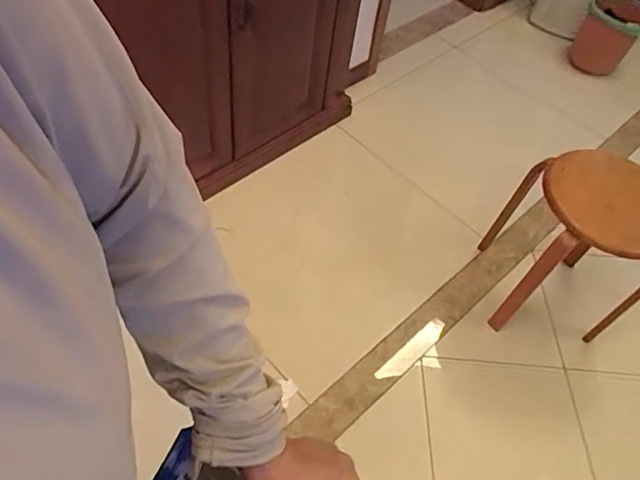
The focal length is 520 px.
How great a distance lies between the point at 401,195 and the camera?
183.5 cm

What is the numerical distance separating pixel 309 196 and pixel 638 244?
966 mm

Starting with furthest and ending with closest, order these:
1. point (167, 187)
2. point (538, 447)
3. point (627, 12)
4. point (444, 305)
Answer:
point (627, 12) → point (444, 305) → point (538, 447) → point (167, 187)

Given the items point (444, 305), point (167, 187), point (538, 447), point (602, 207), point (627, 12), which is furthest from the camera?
point (627, 12)

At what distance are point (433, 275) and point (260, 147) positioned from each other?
0.776 meters

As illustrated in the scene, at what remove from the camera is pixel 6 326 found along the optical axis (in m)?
0.166

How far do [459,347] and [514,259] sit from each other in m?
0.386

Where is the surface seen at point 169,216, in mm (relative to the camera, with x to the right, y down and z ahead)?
(-88, -13, 299)

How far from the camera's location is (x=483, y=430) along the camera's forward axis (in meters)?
1.404

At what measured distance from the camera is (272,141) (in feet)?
6.236

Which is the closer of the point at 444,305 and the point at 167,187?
the point at 167,187

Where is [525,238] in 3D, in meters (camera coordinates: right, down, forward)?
(0.659, -0.004, 1.706)

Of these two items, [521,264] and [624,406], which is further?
[521,264]

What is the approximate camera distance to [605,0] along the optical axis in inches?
92.08

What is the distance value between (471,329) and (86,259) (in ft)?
4.678

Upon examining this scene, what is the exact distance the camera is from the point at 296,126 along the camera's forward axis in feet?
6.128

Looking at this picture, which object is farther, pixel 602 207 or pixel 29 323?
pixel 602 207

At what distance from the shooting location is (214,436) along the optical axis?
345 mm

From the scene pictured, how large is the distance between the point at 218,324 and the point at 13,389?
6.54 inches

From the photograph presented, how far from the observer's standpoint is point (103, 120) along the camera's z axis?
0.250m

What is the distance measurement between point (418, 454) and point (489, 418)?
258mm

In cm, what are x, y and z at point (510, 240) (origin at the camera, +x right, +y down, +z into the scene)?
(61.7, 0.1, 172.0)

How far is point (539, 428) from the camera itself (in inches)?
53.90
